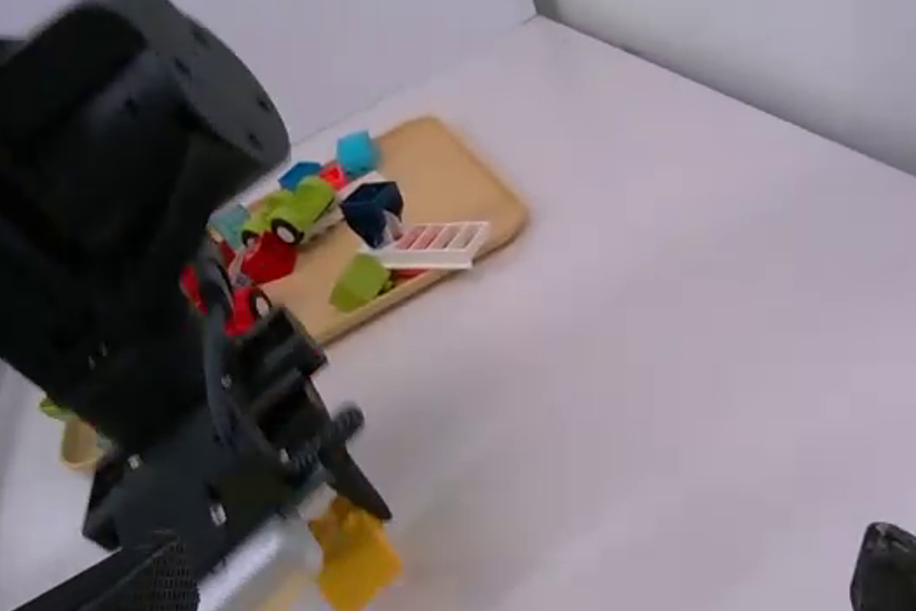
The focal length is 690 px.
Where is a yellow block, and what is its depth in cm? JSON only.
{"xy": [362, 561], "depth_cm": 28.4}
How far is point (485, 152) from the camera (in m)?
0.620
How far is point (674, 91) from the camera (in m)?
0.590
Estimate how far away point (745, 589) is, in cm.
27.4
